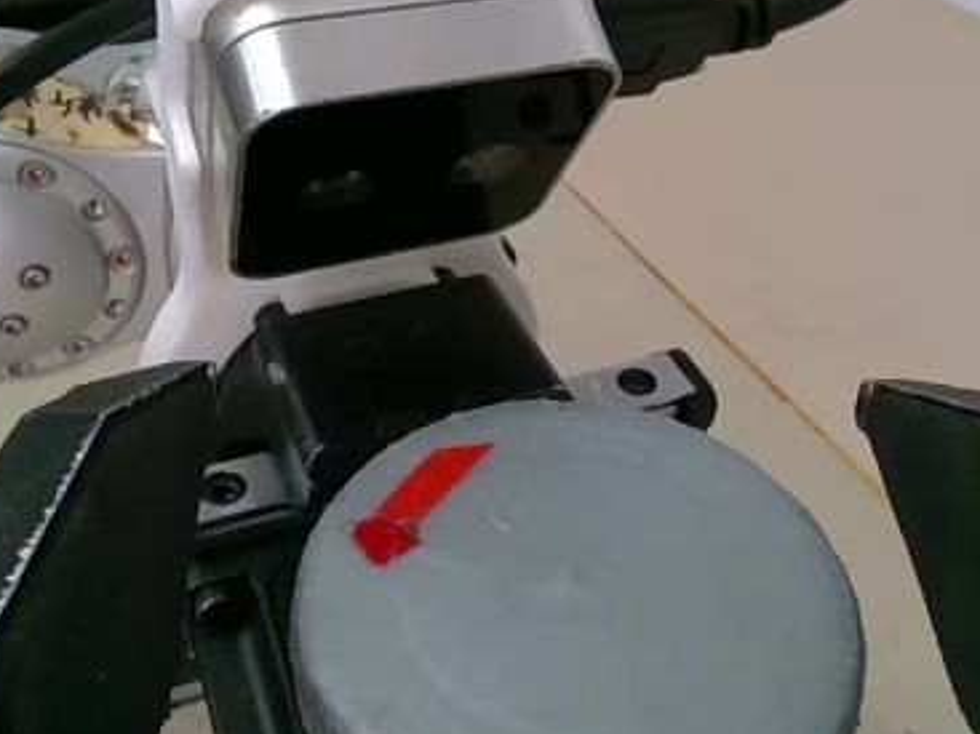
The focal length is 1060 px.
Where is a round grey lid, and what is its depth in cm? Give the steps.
Pixel: (583, 647)
Opposite edges: (294, 620), (862, 646)
Size in pixels = sqrt((862 - 294)^2 + (646 - 620)^2) = 569 px
True size ≈ 4.8 cm
Depth = focal length * true size / size in pixels = 1060 * 4.8 / 569 = 8.9 cm
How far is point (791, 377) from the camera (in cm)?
42.7
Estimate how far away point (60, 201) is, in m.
0.19
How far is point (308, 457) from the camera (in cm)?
12.7
